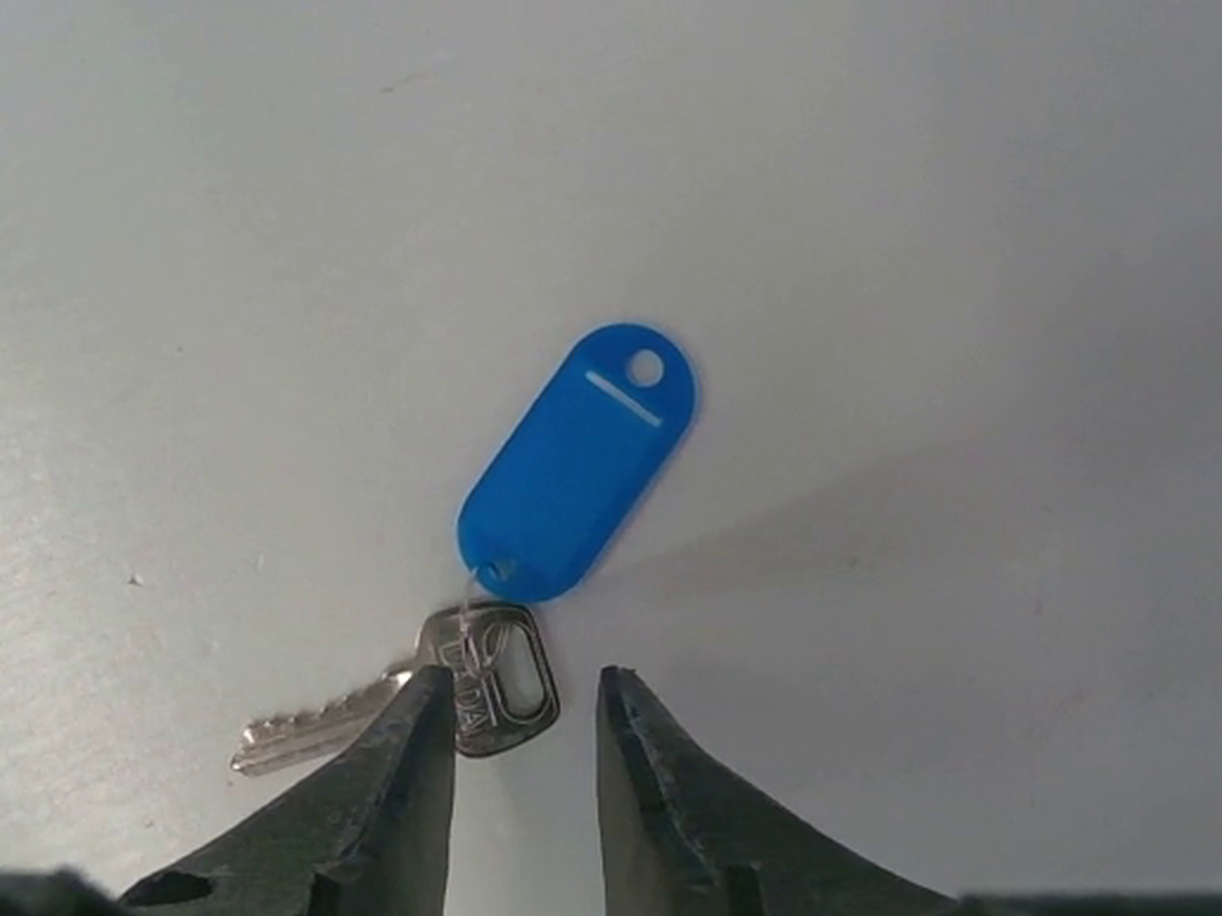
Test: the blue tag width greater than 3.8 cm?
nope
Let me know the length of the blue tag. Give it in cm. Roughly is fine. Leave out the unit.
5
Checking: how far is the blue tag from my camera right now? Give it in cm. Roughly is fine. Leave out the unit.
16
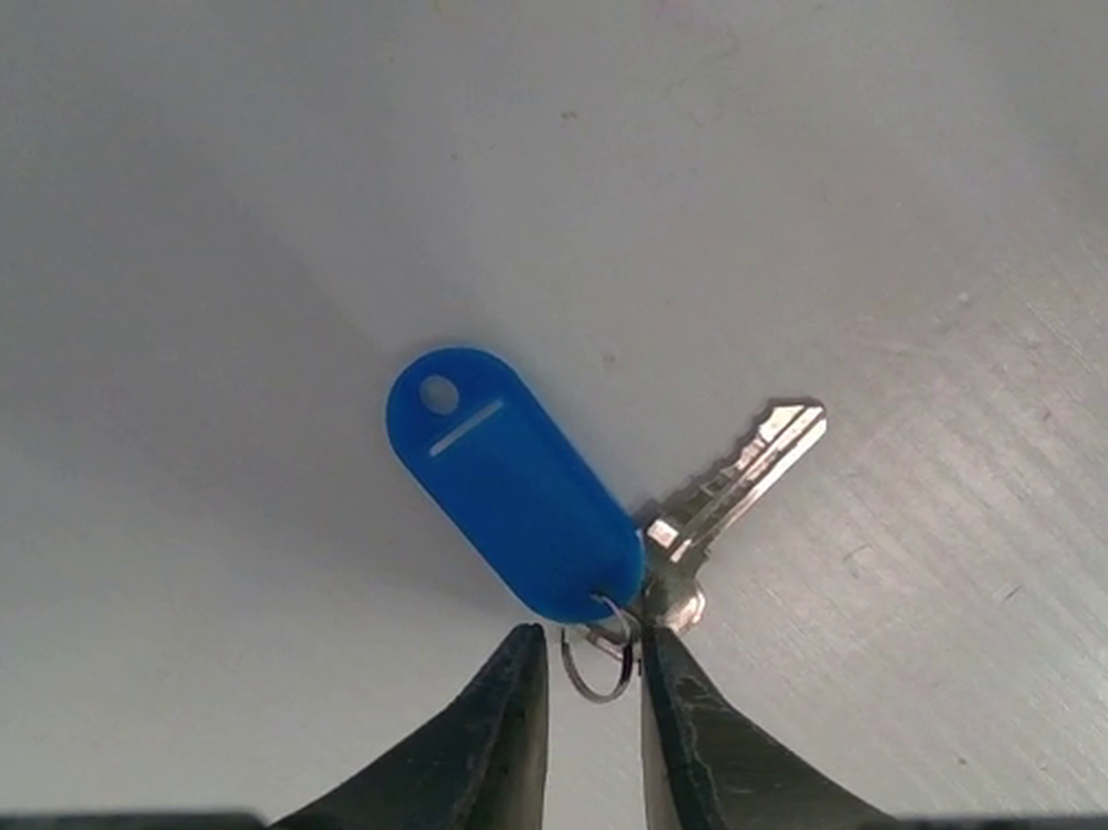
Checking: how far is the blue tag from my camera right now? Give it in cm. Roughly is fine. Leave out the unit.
14
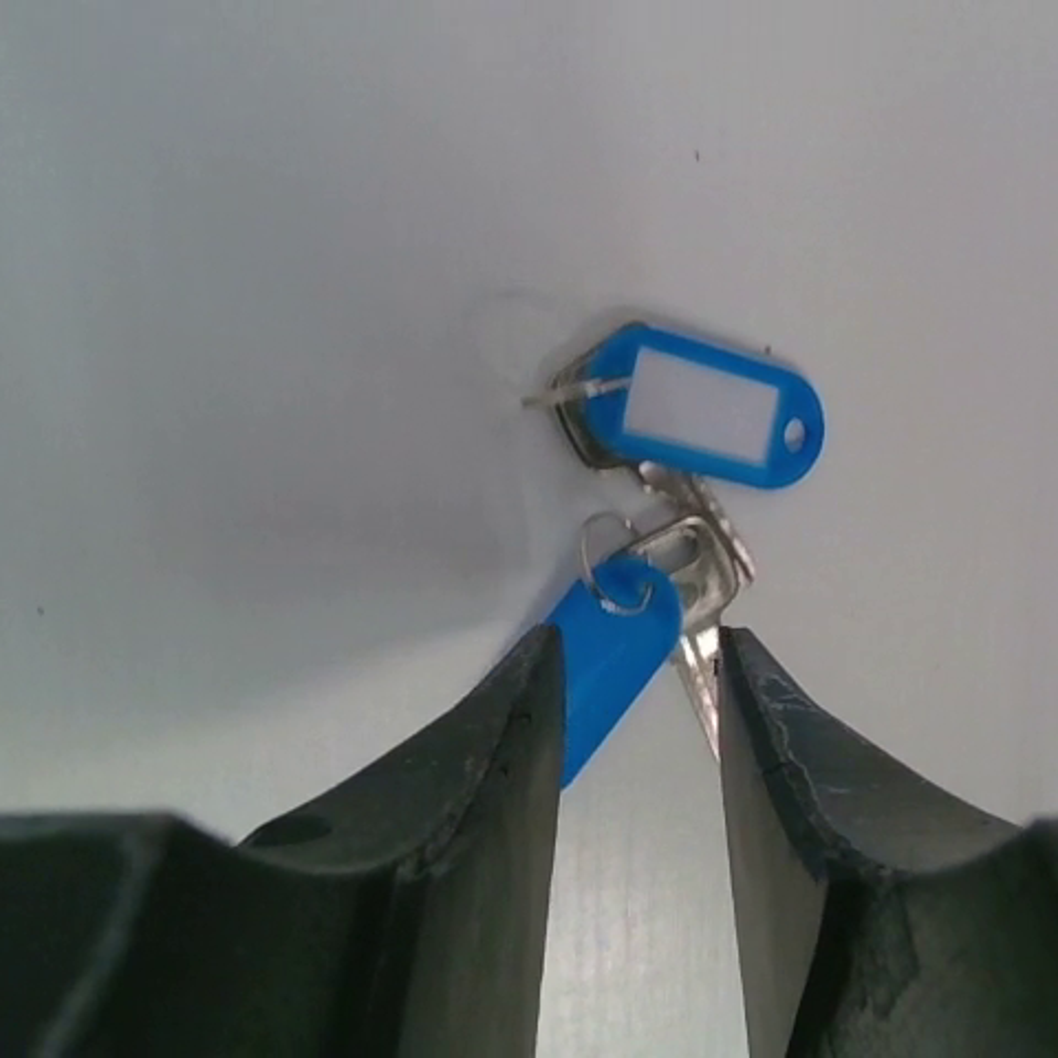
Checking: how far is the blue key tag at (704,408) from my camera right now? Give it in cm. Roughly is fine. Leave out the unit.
17
